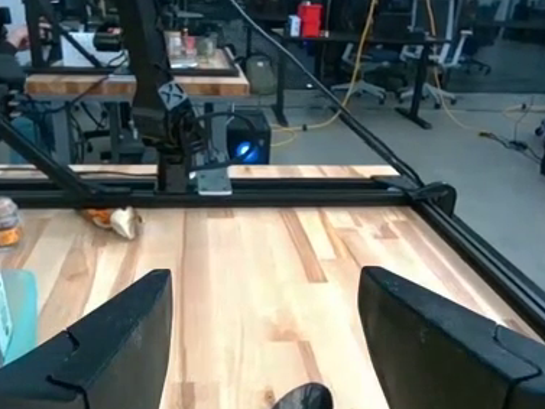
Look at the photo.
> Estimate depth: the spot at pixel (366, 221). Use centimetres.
It's 70 centimetres away.
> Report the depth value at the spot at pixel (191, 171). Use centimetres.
Maybe 76 centimetres.
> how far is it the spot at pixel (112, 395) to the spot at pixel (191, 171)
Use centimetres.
I'd say 70 centimetres.
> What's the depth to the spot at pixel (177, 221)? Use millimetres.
665 millimetres from the camera.
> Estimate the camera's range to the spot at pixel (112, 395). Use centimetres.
Looks like 6 centimetres.
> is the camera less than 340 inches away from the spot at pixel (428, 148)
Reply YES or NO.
YES
